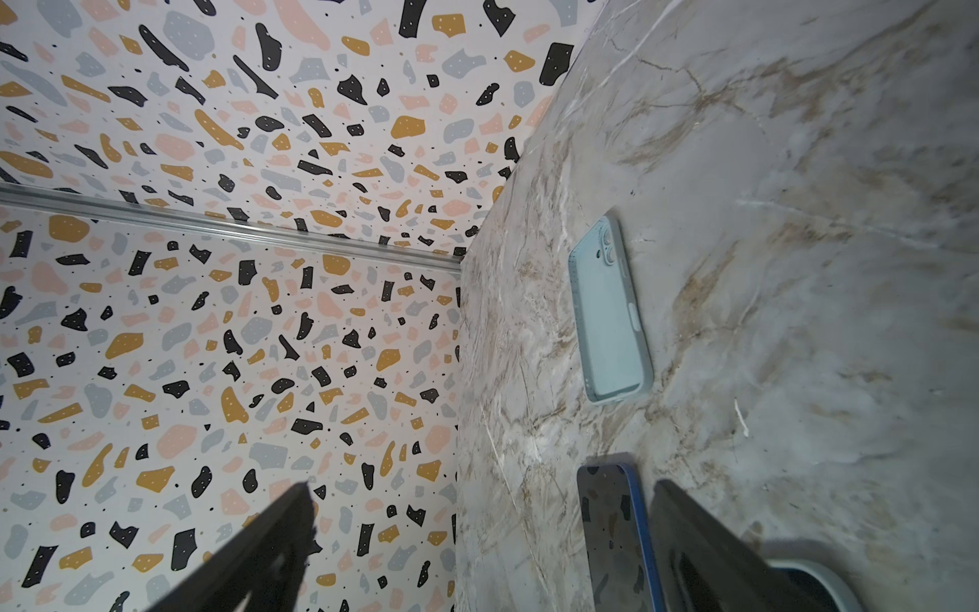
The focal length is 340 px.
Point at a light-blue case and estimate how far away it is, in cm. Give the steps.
Pixel: (617, 368)
Endpoints: (585, 235), (623, 398)
Size in pixels = sqrt((623 - 585)^2 + (398 - 235)^2) = 167 px
True size ≈ 15.0 cm
Depth = focal length * true size / size in pixels = 340 * 15.0 / 167 = 30.5 cm
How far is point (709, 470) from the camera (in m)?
0.20
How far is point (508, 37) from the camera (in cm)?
43.7
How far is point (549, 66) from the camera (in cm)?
46.8
